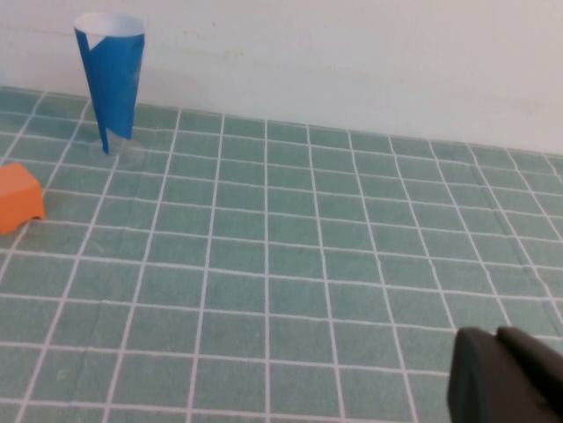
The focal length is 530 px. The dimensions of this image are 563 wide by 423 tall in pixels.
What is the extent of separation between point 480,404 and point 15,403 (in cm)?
29.8

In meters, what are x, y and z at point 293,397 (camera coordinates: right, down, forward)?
(0.012, 0.113, 0.339)

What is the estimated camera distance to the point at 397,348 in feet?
1.248

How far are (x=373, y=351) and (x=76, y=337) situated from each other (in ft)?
0.658

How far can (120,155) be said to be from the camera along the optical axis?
0.498m

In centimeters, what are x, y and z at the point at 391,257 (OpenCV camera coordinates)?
(9.9, 3.3, 45.2)

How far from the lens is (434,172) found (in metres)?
0.562

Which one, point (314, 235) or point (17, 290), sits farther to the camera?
point (314, 235)

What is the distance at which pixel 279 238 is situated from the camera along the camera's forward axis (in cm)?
44.7

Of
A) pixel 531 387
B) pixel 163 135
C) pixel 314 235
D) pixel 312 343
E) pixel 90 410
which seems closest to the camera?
pixel 531 387

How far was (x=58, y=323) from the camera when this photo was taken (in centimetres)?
35.2

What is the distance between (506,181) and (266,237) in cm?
28.8

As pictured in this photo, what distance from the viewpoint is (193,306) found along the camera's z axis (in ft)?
1.245

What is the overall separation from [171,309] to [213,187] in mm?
144

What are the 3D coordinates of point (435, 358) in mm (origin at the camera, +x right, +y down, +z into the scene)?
(114, 98, 379)

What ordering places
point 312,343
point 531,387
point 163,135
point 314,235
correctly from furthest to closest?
point 163,135 > point 314,235 > point 312,343 > point 531,387

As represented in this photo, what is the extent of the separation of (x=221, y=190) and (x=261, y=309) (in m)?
0.138

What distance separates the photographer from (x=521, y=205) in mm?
540

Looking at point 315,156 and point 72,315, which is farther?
point 315,156

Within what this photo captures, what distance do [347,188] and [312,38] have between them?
157 millimetres

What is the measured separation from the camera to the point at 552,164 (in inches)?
24.05

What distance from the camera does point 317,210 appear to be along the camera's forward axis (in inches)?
19.05
